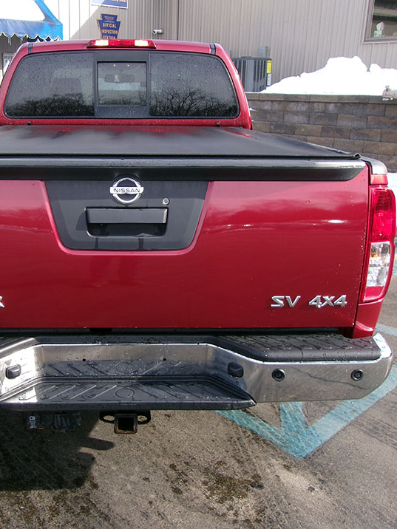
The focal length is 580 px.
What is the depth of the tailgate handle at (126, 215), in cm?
188.6
